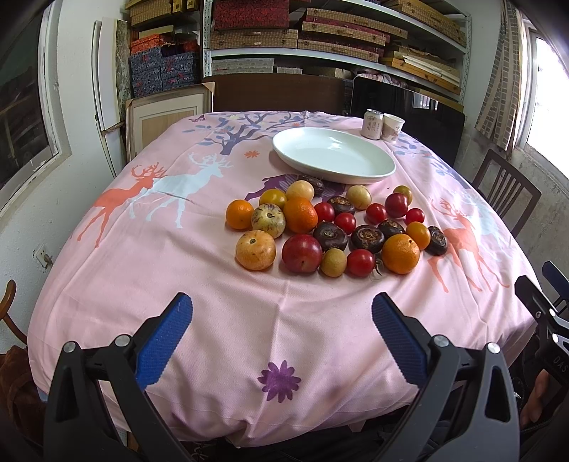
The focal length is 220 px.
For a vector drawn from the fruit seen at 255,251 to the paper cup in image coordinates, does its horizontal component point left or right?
Right
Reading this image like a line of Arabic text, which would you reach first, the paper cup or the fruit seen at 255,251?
The paper cup
